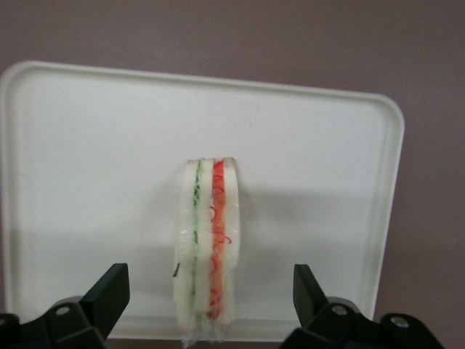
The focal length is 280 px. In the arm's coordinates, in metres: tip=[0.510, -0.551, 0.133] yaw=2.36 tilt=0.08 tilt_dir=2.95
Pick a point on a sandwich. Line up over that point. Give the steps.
Sandwich: at (207, 251)
Spot straight below the gripper: (213, 229)
Gap right in the picture ≈ -0.005 m
Gap up in the picture ≈ -0.018 m
Picture right, in the arm's axes = (cos(yaw), sin(yaw)) = (cos(2.36), sin(2.36)) = (-0.710, 0.704)
Picture up, in the arm's axes = (-sin(yaw), cos(yaw)) = (-0.704, -0.710)
Move = gap right × picture right + gap up × picture up = -0.005 × (-0.710, 0.704) + (-0.018) × (-0.704, -0.710) = (0.016, 0.009) m
New position = tip + move = (0.510, -0.551) + (0.016, 0.009) = (0.526, -0.542) m
Length of the move = √(0.016² + 0.009²) = 0.018 m
Already lined up (within 0.02 m)? 0.018 < 0.02, so yes
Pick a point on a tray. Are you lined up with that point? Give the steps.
Tray: at (86, 161)
Spot straight below the gripper: (213, 229)
Gap right in the picture ≈ -0.121 m
Gap up in the picture ≈ 0.057 m
Picture right, in the arm's axes = (cos(yaw), sin(yaw)) = (cos(2.36), sin(2.36)) = (-0.710, 0.704)
Picture up, in the arm's axes = (-sin(yaw), cos(yaw)) = (-0.704, -0.710)
Move = gap right × picture right + gap up × picture up = -0.121 × (-0.710, 0.704) + 0.057 × (-0.704, -0.710) = (0.046, -0.126) m
New position = tip + move = (0.510, -0.551) + (0.046, -0.126) = (0.556, -0.677) m
Length of the move = √(0.046² + (-0.126)²) = 0.134 m
Lined up (within 0.02 m)? 0.134 ≥ 0.02, so no
